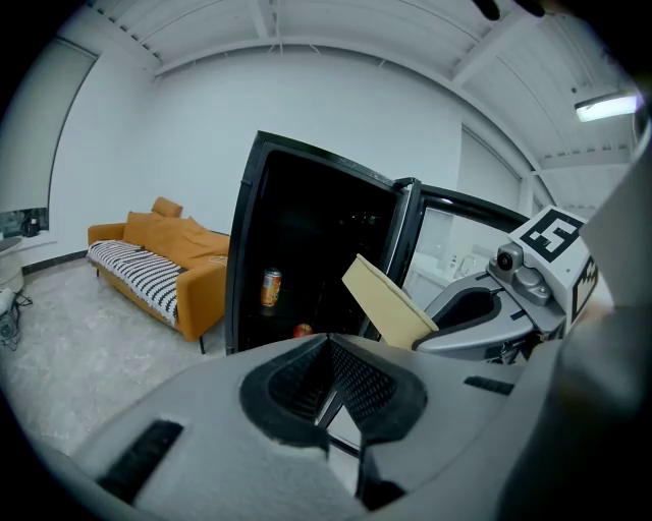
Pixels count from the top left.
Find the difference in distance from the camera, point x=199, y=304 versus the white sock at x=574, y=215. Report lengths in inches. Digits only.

no white sock visible

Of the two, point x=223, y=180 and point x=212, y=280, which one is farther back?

point x=223, y=180

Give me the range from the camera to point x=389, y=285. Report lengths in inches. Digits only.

6.0

